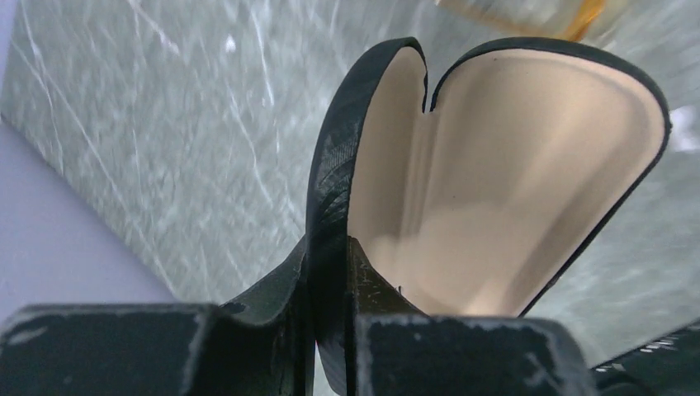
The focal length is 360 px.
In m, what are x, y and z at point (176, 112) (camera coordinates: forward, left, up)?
(0.384, 0.187, 0.095)

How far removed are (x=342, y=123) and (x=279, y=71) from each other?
0.264 meters

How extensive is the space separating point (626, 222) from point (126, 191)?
1.732 feet

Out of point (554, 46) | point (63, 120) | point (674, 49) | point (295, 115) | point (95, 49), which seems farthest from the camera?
point (63, 120)

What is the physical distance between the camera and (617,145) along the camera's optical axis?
3.58 inches

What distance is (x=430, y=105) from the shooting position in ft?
0.368

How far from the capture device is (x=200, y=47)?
0.348 m

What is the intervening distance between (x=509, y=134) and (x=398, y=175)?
0.125 feet

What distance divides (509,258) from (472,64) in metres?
0.080

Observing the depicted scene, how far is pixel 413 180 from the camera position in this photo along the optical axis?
0.429ft

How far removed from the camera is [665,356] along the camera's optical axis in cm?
27.5

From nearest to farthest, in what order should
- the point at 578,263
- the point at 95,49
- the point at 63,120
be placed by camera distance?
the point at 578,263 < the point at 95,49 < the point at 63,120

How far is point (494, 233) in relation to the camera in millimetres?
134

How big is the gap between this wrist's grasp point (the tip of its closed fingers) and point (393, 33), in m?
0.201

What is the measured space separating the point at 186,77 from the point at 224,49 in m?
0.057

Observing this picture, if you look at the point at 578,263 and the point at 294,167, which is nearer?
the point at 578,263

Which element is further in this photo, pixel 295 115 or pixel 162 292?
pixel 162 292

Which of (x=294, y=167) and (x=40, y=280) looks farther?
(x=40, y=280)

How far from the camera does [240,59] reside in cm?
33.6

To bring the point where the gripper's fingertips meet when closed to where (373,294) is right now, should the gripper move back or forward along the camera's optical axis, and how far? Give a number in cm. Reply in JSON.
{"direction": "back", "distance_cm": 6.5}

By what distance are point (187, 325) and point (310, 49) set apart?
12.20 inches

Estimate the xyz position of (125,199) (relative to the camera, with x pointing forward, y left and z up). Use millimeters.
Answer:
(459, 291, 1)

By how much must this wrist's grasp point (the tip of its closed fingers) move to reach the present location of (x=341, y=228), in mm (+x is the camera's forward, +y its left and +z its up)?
(-56, -4, 10)

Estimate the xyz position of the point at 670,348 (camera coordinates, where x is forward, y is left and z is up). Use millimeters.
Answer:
(272, -248, -114)

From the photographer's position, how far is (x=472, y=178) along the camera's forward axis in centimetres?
12.0

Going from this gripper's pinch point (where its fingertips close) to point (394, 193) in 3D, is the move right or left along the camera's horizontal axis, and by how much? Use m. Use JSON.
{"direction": "right", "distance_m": 0.023}

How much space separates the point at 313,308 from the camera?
0.247 feet
